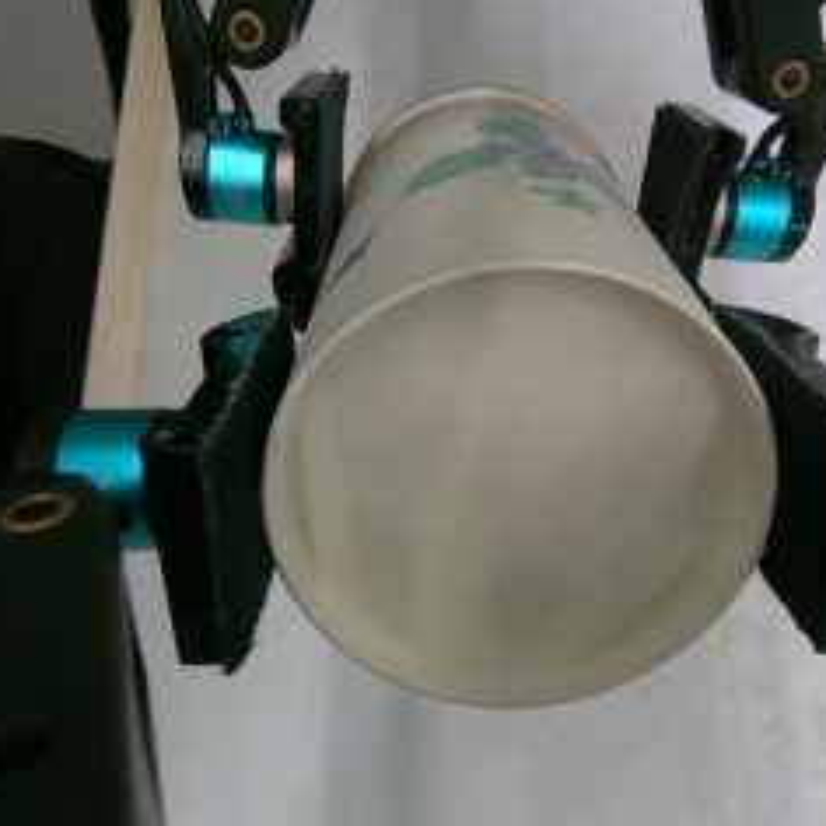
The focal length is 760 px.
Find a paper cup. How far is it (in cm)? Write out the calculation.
Pixel: (519, 449)
Edge pixels: (278, 558), (683, 288)
Span in pixels = √((683 − 278)² + (558 − 288)²) = 487 px
True span ≈ 5.0 cm
Depth = focal length × true span / span in pixels = 760 × 5.0 / 487 = 7.8 cm
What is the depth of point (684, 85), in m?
0.24
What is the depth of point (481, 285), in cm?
7.1
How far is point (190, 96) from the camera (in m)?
0.12
